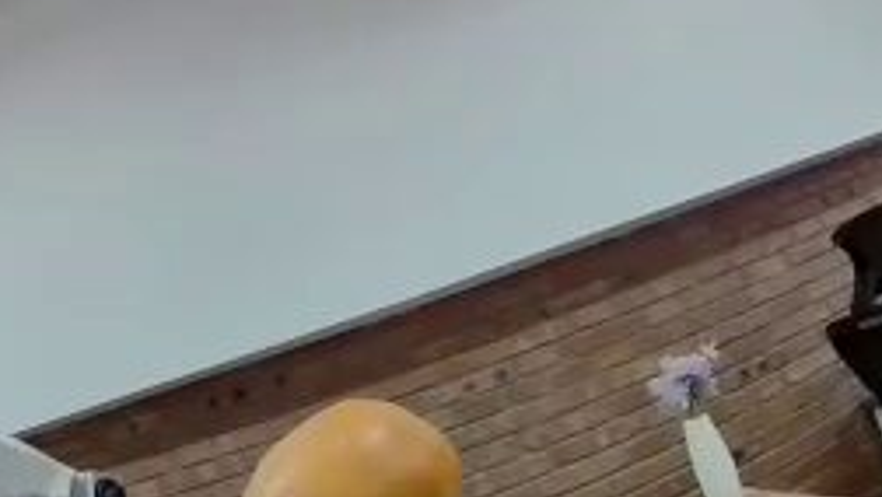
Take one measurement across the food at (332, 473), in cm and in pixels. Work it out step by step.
True size ≈ 7.3 cm
Opposite edges: (249, 485), (460, 455)
Apparent size = √((460 − 249)² + (485 − 455)²) = 213 px
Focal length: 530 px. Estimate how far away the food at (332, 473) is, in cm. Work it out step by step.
Distance from the camera = focal length × true size / apparent size = 530 × 7.3 / 213 = 18.2 cm
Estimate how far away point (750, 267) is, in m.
1.354
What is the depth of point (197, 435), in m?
1.322
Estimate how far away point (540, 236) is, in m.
1.281
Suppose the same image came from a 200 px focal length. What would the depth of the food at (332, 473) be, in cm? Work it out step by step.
Distance from the camera = focal length × true size / apparent size = 200 × 7.3 / 213 = 6.9 cm
